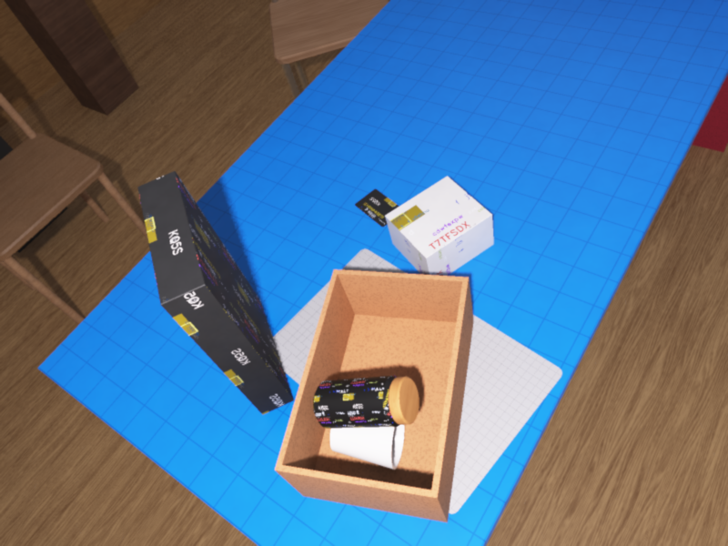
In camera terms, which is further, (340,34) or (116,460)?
(340,34)

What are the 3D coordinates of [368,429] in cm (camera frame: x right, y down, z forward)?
(0.5, 20.5, 76.3)

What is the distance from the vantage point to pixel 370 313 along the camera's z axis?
93.9cm

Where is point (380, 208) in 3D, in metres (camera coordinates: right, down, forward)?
(0.031, -0.120, 1.081)

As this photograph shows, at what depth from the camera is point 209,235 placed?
2.644 ft

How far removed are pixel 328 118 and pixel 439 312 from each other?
582 millimetres

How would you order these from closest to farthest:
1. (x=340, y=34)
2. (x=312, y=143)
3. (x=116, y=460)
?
(x=312, y=143) < (x=116, y=460) < (x=340, y=34)

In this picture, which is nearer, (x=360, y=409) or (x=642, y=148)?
(x=360, y=409)

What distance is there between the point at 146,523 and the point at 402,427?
1163mm

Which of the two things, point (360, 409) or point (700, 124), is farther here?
point (700, 124)

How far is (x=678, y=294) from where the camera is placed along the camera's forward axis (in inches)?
66.40

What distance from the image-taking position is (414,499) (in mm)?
675

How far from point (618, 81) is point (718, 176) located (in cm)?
99.7

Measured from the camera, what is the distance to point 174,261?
2.190 ft

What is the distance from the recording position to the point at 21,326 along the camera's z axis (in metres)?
2.172

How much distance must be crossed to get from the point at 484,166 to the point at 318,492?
654 mm

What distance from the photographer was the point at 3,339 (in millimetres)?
2152

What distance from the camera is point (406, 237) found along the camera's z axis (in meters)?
0.929

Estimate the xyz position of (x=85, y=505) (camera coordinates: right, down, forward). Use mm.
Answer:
(-818, 682, 1701)

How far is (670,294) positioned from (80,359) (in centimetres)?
154.8

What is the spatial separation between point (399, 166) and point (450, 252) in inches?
11.10

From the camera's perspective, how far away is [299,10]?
2.164 m

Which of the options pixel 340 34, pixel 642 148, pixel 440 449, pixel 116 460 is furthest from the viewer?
pixel 340 34
